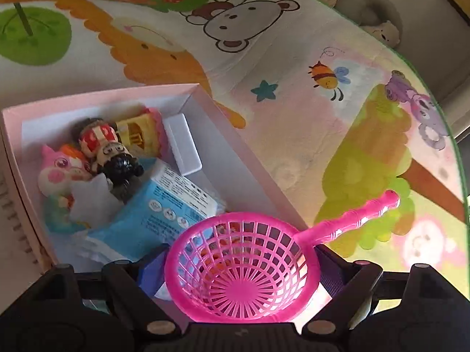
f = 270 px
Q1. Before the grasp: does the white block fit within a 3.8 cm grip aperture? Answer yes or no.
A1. yes

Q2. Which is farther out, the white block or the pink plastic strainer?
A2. white block

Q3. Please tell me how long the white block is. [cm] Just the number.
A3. 4.8

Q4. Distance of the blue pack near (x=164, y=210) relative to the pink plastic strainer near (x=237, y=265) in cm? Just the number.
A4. 7.2

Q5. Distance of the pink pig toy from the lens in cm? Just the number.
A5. 15.9

